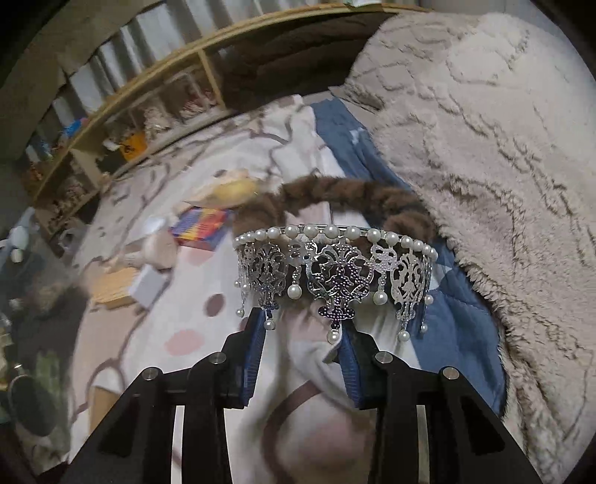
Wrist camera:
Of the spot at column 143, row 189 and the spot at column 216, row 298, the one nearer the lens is the spot at column 216, row 298.
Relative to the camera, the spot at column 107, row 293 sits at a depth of 233 millimetres.
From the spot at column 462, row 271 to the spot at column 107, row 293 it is 400 millimetres.
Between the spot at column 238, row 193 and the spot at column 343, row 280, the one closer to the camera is the spot at column 343, row 280.
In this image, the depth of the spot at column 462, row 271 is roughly 137 millimetres.
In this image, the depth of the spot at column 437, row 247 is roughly 159 millimetres.
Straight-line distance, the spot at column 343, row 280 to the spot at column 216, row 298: 139 millimetres.
